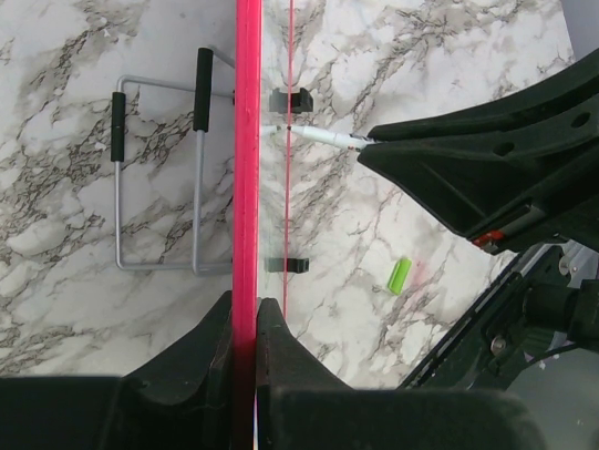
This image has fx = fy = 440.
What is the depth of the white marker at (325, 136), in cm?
28.2
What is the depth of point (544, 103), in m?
0.208
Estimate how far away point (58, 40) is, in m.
0.317
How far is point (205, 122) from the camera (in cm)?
36.8
